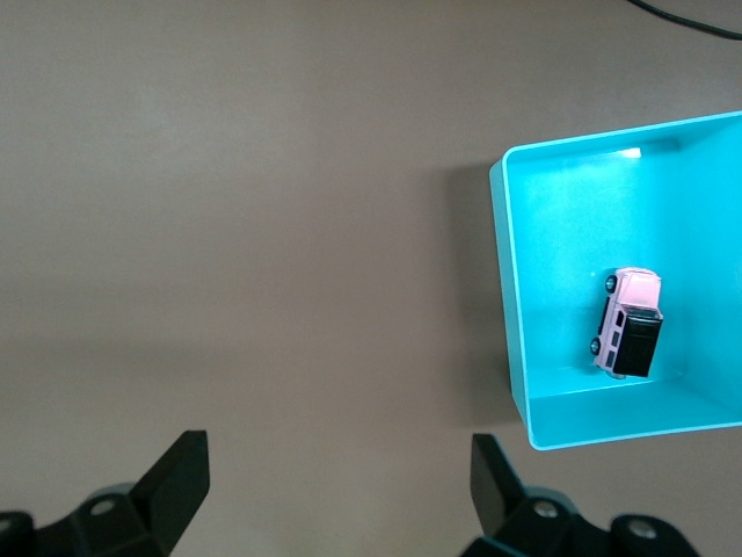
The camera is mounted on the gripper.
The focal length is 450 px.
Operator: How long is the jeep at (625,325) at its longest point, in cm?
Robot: 13.0
